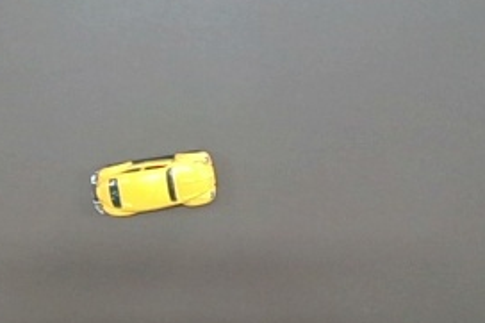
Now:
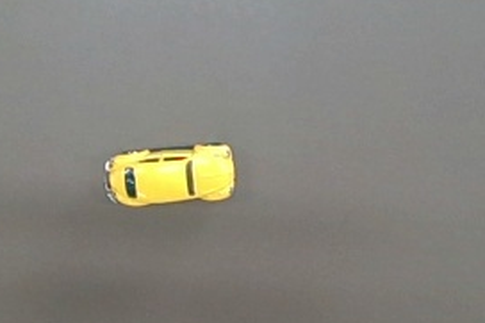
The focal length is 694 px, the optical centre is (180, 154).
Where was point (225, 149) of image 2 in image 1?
[204, 155]
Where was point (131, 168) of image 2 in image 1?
[114, 179]
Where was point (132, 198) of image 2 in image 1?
[118, 208]
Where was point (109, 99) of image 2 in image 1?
[91, 115]
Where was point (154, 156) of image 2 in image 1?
[136, 166]
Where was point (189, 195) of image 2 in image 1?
[172, 201]
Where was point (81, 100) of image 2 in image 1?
[64, 118]
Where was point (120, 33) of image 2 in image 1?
[97, 52]
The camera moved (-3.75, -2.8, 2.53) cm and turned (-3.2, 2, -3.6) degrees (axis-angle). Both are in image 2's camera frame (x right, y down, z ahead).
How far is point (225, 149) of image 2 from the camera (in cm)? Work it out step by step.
Same point in image 1: (204, 155)
Lens distortion: small
With the camera's turn undone = (204, 155) rotated by (3.2, -2, 3.6) degrees = (181, 117)
Disparity in x = 181 - 225 = -44 px
Pixels from centre = 181 - 180 = 1 px
Depth = (focal length * move right - pixels from centre * move ahead) / disparity = (694 * (-3.75) - 1 * 2.53) / (-44) = (-2602.5 - 2.53) / (-44) = -2605.03 / (-44) = 59.2 cm
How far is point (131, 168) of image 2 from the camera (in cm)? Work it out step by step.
Same point in image 1: (114, 179)
Lens distortion: small
With the camera's turn undone = (114, 179) rotated by (3.2, -2, 3.6) degrees = (89, 135)
Disparity in x = 89 - 131 = -42 px
Pixels from centre = 89 - 180 = -91 px
Depth = (focal length * move right - pixels from centre * move ahead) / disparity = (694 * (-3.75) - (-91) * 2.53) / (-42) = (-2602.5 - (-230.23)) / (-42) = -2372.27 / (-42) = 56.5 cm
